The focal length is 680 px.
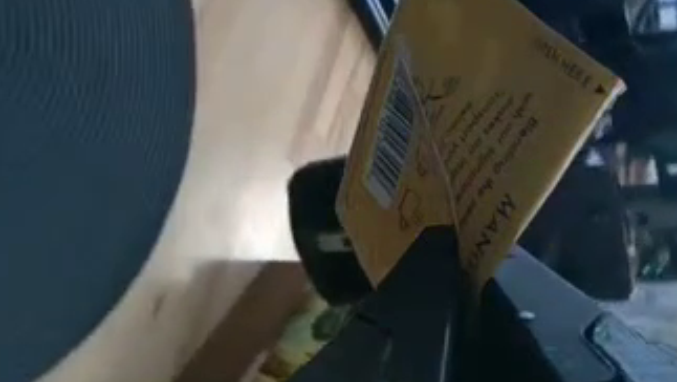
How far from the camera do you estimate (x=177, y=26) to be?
456 mm

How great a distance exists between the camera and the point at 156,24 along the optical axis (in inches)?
17.26

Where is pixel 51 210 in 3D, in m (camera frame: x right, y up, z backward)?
(-0.148, -0.010, -0.373)

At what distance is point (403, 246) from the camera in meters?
0.113

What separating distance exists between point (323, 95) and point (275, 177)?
0.112 metres

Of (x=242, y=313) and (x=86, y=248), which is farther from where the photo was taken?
(x=242, y=313)

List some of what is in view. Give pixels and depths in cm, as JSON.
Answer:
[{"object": "yellow tea sachet", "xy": [453, 120], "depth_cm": 10.2}]

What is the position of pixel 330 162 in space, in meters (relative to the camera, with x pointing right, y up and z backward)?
(-0.003, 0.013, -0.297)

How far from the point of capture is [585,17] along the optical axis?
315 millimetres

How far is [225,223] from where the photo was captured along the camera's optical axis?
503 millimetres

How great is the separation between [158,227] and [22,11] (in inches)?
5.89

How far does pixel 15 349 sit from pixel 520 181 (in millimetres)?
329

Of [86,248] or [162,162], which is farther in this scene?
[162,162]

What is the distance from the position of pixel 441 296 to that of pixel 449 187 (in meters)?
0.027

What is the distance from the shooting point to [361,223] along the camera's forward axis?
0.126 m

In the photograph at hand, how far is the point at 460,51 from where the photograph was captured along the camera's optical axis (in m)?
0.102

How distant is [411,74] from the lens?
112mm
